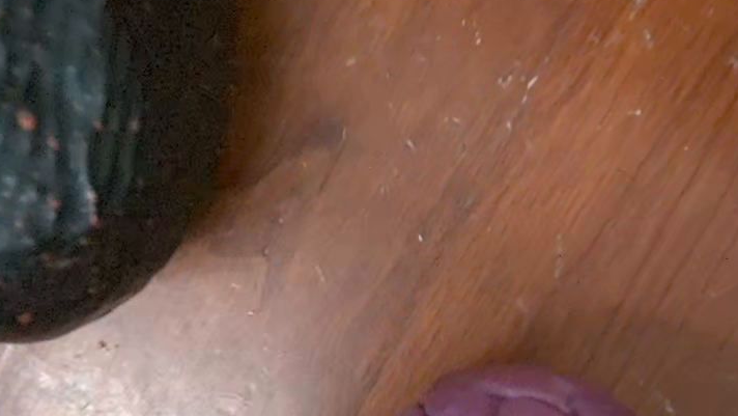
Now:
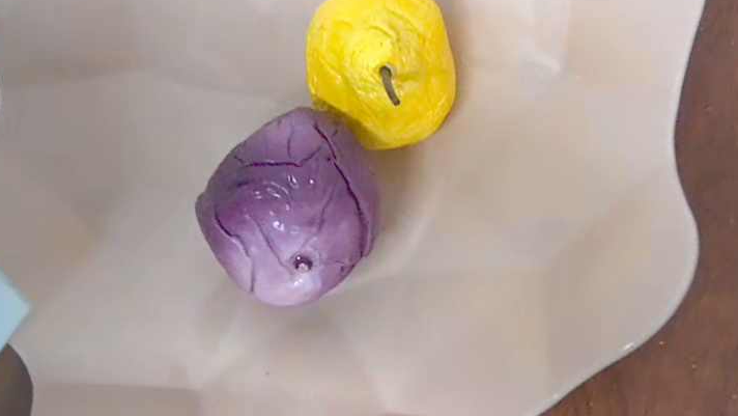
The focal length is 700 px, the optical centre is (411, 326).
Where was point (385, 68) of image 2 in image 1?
out of view
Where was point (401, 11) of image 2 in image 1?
out of view
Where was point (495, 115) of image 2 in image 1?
out of view
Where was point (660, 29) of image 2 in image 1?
out of view
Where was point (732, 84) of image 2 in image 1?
out of view
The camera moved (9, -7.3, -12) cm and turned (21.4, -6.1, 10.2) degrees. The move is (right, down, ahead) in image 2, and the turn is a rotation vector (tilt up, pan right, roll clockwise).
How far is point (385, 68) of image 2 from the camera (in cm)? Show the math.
Match in image 1: out of view, so can't triangulate
Estimated depth ≈ 22.2 cm
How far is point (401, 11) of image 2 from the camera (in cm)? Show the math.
Match in image 1: out of view, so can't triangulate
Estimated depth ≈ 22.6 cm
